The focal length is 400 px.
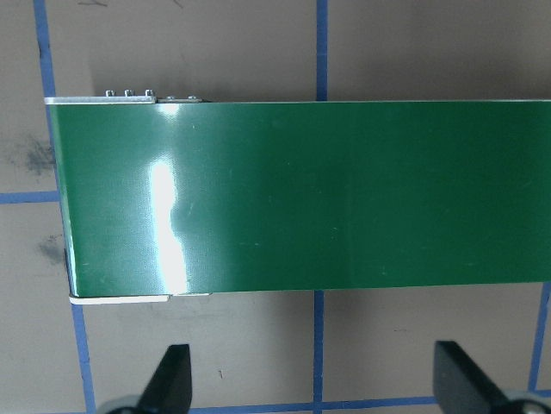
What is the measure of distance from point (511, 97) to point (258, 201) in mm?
263

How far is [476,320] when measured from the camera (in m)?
0.423

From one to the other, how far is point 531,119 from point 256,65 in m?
0.230

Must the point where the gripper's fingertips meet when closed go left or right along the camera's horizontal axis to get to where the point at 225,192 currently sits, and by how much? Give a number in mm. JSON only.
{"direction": "left", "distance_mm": 54}

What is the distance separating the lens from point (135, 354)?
0.410 m

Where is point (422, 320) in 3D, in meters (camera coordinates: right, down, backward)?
(0.151, 0.120, -0.419)

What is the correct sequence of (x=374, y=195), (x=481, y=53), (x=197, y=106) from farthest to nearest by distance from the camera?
(x=481, y=53) > (x=374, y=195) > (x=197, y=106)

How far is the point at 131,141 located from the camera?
299 millimetres

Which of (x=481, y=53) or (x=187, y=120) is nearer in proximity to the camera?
(x=187, y=120)

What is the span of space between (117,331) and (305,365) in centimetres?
19.7

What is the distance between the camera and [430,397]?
439mm

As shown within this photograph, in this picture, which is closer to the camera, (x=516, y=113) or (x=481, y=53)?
(x=516, y=113)

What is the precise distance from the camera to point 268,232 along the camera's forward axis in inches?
12.56

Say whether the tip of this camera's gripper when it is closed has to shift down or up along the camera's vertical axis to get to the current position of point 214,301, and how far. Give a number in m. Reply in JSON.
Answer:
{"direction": "down", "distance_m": 0.038}

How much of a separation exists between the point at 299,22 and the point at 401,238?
0.207 meters

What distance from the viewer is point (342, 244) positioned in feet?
1.060

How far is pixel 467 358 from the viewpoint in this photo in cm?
13.0

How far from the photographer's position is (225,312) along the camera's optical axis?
15.97 inches

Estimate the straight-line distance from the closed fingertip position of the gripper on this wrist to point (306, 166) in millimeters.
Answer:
175

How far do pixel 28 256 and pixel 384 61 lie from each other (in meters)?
0.383

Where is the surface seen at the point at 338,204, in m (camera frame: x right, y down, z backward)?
(0.047, -0.001, -0.317)

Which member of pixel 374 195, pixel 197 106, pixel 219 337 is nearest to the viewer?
pixel 197 106

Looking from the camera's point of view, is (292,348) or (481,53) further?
(292,348)

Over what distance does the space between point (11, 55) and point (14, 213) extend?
142 millimetres

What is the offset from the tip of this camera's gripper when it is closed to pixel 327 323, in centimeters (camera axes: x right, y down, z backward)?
(3.8, 6.4, -25.4)

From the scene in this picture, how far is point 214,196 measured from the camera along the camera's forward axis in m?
0.312

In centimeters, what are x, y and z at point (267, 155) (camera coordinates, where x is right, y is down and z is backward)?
(-0.9, -3.9, -30.7)
